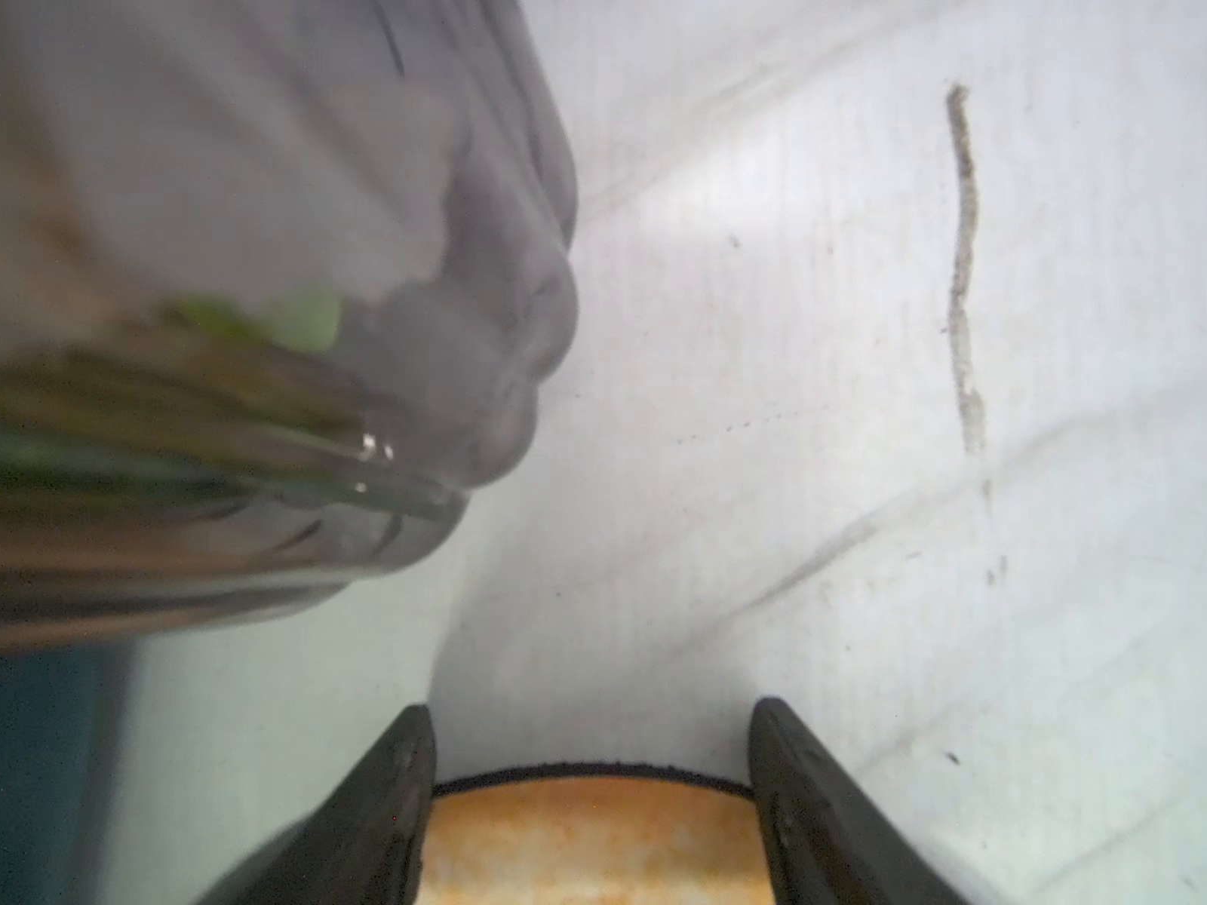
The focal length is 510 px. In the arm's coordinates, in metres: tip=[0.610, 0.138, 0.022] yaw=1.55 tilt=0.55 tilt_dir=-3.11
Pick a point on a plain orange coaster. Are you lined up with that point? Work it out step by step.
Plain orange coaster: pixel (594, 848)
Spot straight below the gripper: (593, 729)
Error right in the picture: about 0.000 m
Error up in the picture: about -0.019 m
Picture right, in the arm's axes = (cos(yaw), sin(yaw)) = (cos(1.55), sin(1.55)) = (0.021, 1.000)
Picture up, in the arm's axes = (-sin(yaw), cos(yaw)) = (-1.000, 0.021)
Move = error right * picture right + error up * picture up = 0.000 * (0.021, 1.000) + (-0.019) * (-1.000, 0.021) = (0.019, 0.000) m
New position = tip + move = (0.610, 0.138) + (0.019, 0.000) = (0.629, 0.138) m
Distance to move = sqrt(0.019^2 + 0.000^2) = 0.019 m
Lined up (within 0.02 m)? 0.019 < 0.02, so yes
